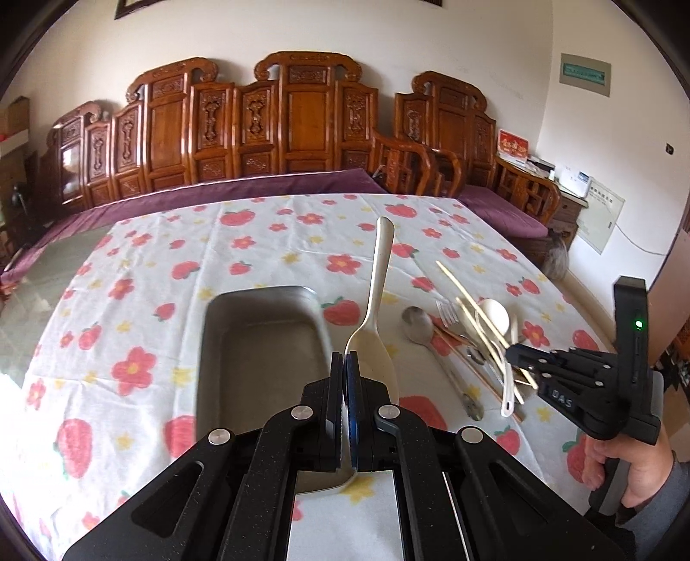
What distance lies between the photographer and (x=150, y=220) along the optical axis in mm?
513

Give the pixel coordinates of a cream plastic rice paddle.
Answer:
(374, 328)

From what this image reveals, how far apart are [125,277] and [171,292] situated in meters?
0.134

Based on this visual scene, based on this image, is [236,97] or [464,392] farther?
[236,97]

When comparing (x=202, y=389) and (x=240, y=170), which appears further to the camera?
(x=240, y=170)

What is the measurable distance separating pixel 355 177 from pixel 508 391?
1084 mm

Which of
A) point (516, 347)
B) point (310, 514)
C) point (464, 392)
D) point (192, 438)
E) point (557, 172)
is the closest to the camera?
point (310, 514)

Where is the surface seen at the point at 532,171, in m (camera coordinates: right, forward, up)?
(1.227, 1.270, 0.799)

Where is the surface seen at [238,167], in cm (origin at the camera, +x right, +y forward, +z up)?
(-50.2, 108.0, 59.5)

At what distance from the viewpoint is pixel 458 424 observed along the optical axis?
0.759 ft

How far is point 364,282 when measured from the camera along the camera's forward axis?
0.393 meters

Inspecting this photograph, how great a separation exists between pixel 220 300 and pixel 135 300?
0.636ft

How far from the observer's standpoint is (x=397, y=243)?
1.605 ft

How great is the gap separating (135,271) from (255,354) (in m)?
0.308

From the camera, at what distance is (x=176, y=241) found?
1.452 ft

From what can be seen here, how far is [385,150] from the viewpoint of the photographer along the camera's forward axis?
41.74 inches

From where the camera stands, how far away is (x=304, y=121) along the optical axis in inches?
41.51

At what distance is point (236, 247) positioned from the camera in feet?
1.438
